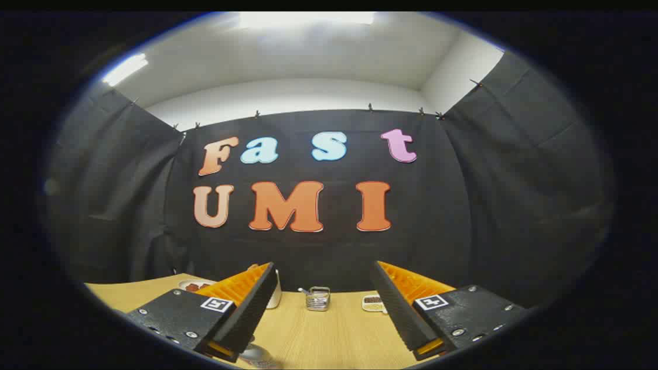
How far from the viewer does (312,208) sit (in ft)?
2.909

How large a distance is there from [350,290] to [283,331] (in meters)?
0.450

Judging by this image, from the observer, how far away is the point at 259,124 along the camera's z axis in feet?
3.381

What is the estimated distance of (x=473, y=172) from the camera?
0.829 m

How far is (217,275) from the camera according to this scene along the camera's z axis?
796 mm

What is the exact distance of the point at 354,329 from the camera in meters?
0.413

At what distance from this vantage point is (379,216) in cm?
87.3

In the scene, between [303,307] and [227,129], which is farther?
[227,129]

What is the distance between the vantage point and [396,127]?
1.009 m

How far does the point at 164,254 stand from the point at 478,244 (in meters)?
1.736

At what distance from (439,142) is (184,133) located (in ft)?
5.458

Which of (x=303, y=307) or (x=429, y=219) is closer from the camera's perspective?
(x=303, y=307)

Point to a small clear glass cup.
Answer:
(319, 299)

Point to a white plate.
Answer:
[194,285]

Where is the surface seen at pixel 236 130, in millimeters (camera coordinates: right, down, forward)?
(-552, -388, 1027)

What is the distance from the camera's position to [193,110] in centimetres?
115.6

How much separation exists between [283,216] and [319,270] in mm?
339

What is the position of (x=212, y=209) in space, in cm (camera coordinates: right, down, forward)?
(-63.1, 14.1, 89.7)
